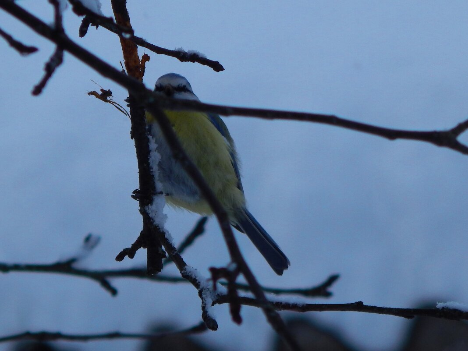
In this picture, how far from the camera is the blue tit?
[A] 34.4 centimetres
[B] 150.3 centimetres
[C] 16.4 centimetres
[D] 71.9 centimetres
A
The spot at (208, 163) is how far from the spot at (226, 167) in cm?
1.1 centimetres.
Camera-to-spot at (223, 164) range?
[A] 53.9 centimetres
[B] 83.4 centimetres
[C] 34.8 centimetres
C
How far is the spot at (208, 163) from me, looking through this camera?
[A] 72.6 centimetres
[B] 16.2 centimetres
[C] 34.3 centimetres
C
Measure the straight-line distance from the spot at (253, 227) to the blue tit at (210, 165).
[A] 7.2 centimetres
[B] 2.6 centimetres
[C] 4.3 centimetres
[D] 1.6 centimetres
C
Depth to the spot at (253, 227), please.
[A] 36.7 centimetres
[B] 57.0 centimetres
A
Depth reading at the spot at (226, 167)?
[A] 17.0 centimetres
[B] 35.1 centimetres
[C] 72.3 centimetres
B
